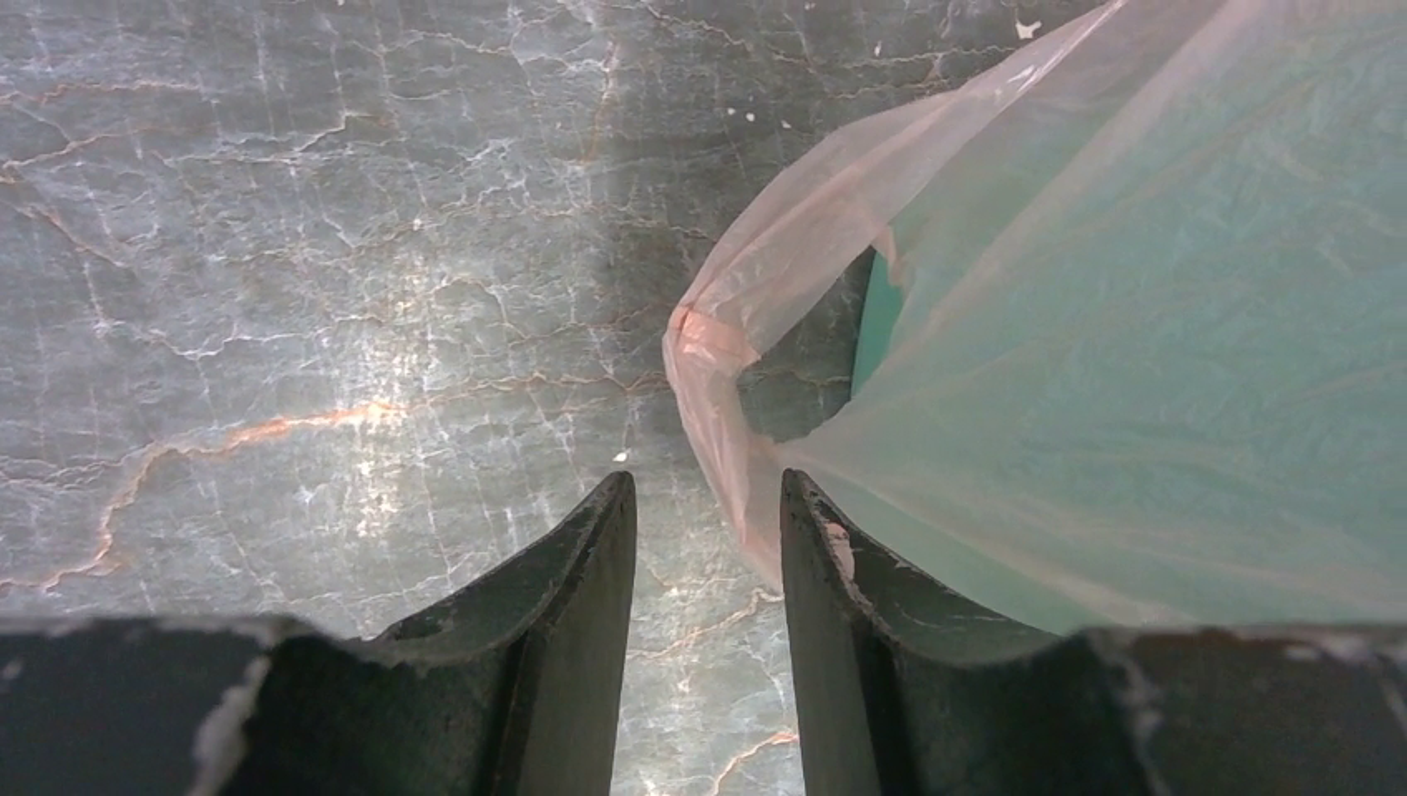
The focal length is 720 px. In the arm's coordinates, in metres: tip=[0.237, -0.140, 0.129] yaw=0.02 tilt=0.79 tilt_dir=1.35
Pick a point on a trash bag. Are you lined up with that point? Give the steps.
Trash bag: pixel (1115, 438)
Spot straight below the gripper: (631, 413)
Error right in the image ≈ 0.177 m
Error up in the image ≈ -0.013 m
Image right, in the arm's axes = (cos(yaw), sin(yaw)) = (cos(0.02), sin(0.02)) = (1.000, 0.020)
Image up, in the arm's axes = (-sin(yaw), cos(yaw)) = (-0.020, 1.000)
Move = error right × image right + error up × image up = 0.177 × (1.000, 0.020) + (-0.013) × (-0.020, 1.000) = (0.177, -0.009) m
New position = tip + move = (0.237, -0.140) + (0.177, -0.009) = (0.414, -0.149) m
Distance to move = √(0.177² + (-0.009)²) = 0.177 m
Lined up (within 0.02 m)? 0.177 ≥ 0.02, so no
